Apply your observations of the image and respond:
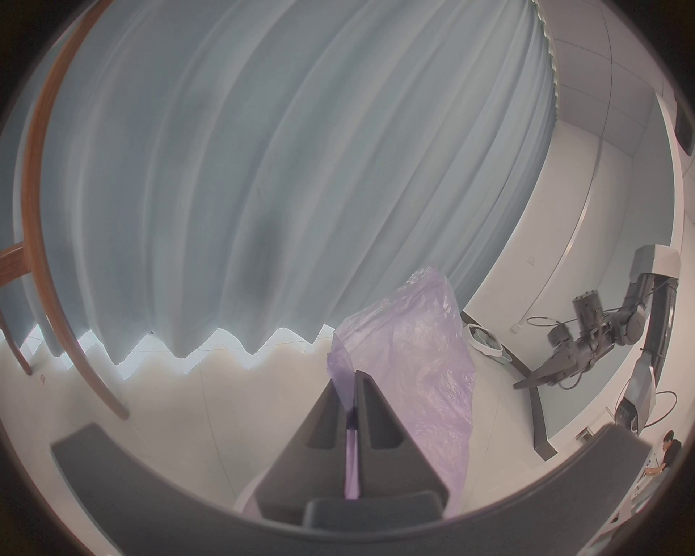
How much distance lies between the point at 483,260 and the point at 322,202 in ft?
4.232

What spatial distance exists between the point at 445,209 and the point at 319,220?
50.1 cm

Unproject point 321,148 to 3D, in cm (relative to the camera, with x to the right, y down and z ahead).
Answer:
(-4.2, -21.2, 26.6)

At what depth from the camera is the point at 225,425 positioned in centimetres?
29.6

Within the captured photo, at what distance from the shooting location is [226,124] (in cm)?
17.8

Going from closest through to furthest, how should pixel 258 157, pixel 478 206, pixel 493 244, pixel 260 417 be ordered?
1. pixel 258 157
2. pixel 260 417
3. pixel 478 206
4. pixel 493 244

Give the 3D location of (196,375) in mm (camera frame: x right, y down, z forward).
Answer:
(-370, 238, 351)

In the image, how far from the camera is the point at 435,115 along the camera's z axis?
1.119 feet

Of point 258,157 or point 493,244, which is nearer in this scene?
point 258,157

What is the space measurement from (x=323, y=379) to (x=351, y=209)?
0.511 m

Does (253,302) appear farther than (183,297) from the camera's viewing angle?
Yes

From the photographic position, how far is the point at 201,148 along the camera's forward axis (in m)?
0.171

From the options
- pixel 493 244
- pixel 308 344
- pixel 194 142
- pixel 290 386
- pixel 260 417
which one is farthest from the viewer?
pixel 493 244

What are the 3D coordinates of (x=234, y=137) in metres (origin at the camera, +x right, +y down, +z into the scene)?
(-0.162, -0.203, 0.205)

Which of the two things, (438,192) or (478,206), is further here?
(478,206)

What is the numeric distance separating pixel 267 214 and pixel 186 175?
0.152 m

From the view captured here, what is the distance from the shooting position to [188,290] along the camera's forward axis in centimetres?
28.9

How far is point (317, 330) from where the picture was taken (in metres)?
0.563

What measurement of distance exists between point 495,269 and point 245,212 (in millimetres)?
1963

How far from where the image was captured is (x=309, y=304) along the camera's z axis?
1.739ft

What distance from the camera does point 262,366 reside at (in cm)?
48.3

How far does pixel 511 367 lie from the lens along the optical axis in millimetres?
1275

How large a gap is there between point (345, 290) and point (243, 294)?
1.119 feet
